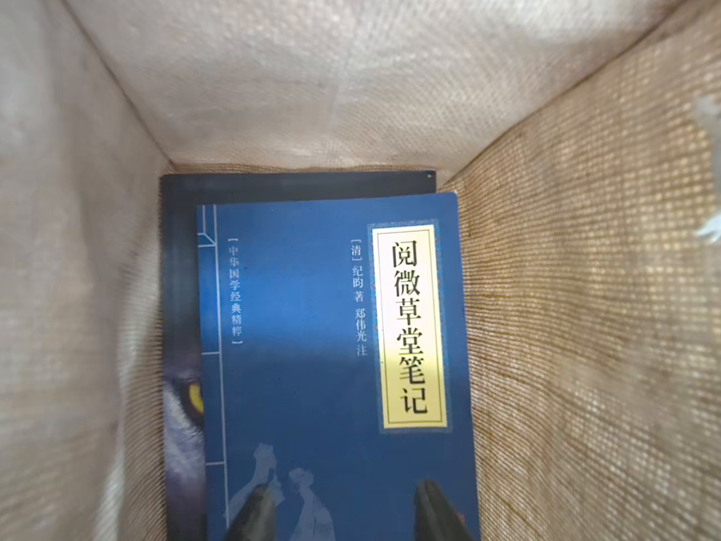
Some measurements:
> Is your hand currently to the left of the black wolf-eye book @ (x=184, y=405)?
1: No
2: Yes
1
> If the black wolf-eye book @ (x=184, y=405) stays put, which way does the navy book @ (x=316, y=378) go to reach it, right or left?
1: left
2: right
1
